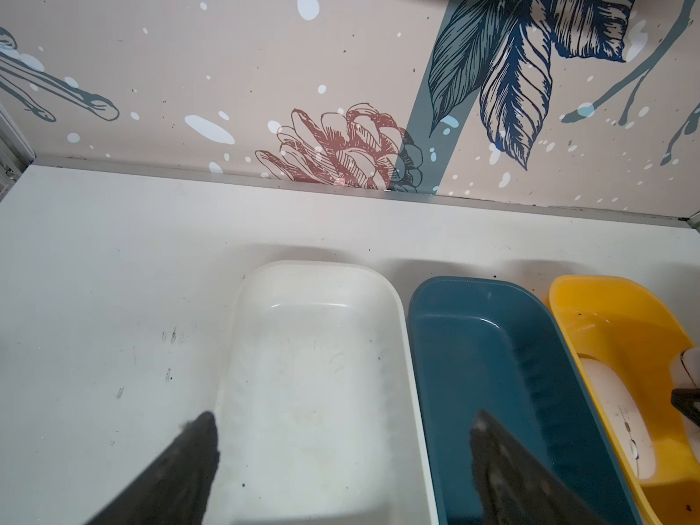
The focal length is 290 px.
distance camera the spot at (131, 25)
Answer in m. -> 0.310 m
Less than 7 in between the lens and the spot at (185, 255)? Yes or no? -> no
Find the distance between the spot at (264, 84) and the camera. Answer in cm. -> 36.9 cm
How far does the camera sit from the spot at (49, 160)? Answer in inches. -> 16.1 in
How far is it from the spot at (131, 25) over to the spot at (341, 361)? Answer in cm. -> 41.2 cm
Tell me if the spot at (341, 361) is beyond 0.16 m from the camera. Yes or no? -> yes
